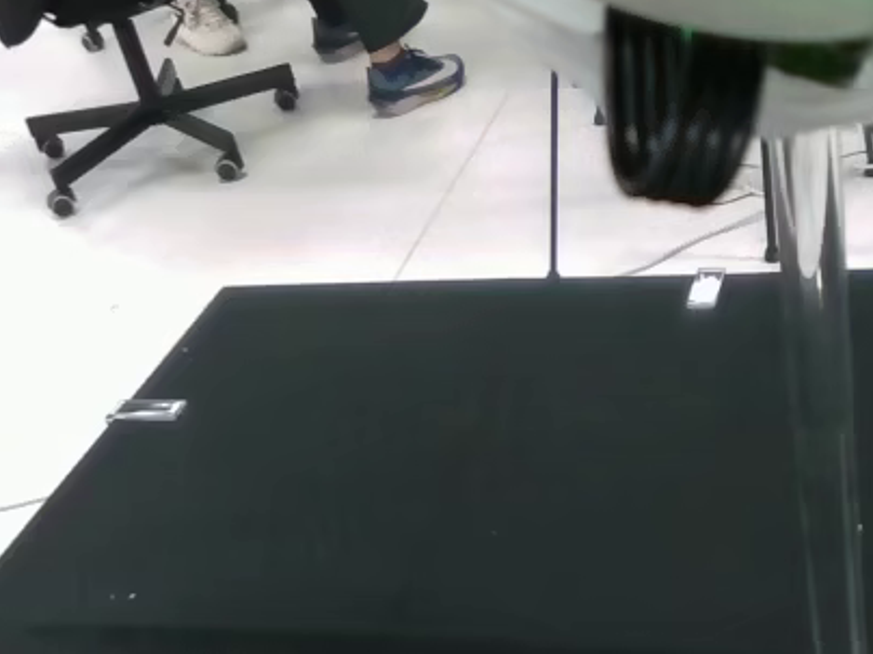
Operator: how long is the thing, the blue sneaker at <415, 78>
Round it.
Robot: 23 centimeters
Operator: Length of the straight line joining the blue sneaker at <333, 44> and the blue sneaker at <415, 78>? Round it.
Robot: 38 centimeters
